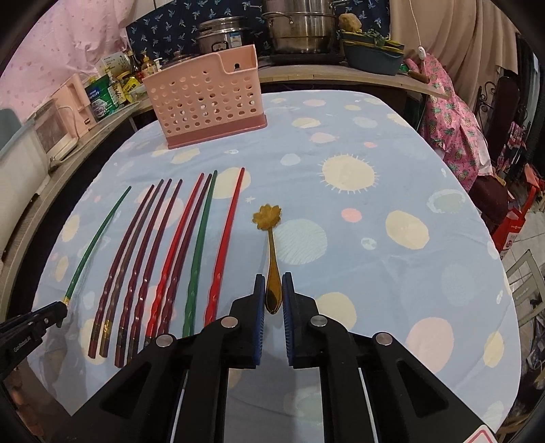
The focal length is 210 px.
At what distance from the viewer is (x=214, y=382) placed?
0.048 m

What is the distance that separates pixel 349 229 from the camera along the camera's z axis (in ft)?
0.588

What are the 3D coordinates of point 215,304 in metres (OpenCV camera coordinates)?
(-0.045, 0.058, 0.152)

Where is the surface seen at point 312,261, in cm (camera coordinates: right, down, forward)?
(3.1, 2.6, 16.6)

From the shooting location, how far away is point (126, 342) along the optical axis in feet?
0.438

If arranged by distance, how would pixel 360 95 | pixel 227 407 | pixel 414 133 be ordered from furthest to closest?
1. pixel 360 95
2. pixel 414 133
3. pixel 227 407

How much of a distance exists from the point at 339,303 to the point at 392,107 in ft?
2.619

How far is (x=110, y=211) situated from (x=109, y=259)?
0.321 feet

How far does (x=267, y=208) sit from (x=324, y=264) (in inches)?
3.04

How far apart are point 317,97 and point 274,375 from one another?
0.495 metres

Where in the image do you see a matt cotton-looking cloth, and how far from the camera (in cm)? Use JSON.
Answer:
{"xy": [391, 177], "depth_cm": 21.4}

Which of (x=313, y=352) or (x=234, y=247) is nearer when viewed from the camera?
(x=313, y=352)

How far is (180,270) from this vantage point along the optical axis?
17.5 cm

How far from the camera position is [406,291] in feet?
0.446

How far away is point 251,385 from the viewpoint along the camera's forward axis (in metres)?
0.113

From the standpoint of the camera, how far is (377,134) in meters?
0.277

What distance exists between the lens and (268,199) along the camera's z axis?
214mm

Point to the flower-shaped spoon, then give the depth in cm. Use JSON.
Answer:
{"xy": [271, 239], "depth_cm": 18.3}

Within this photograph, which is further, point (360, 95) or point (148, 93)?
point (360, 95)
